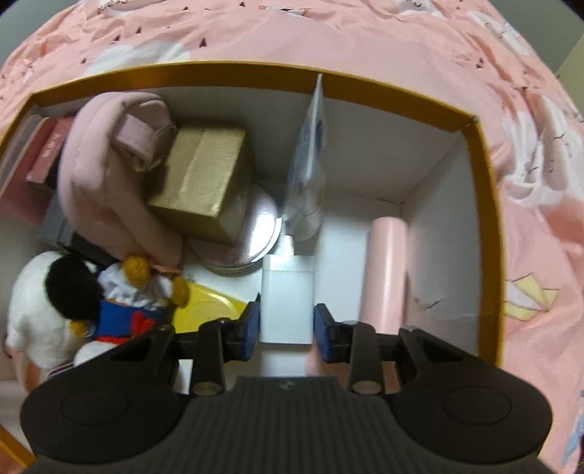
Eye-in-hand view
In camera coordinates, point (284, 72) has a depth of 110 millimeters.
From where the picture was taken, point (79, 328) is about 122 millimeters away.
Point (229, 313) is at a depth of 169 millimeters.
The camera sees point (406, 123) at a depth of 125 millimeters.
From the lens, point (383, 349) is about 86 millimeters away.
